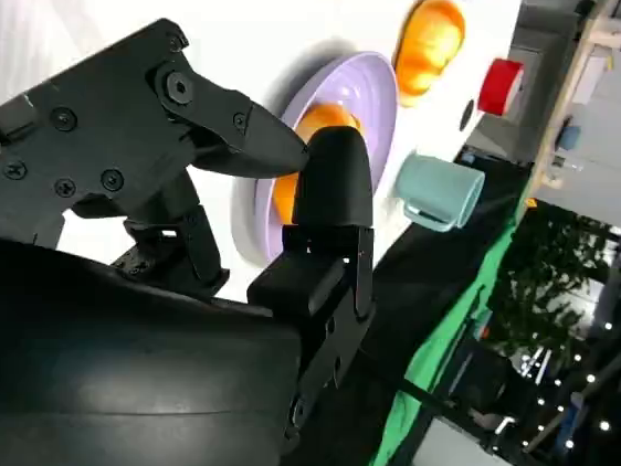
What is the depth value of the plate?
38 cm
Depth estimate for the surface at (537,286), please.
362 cm
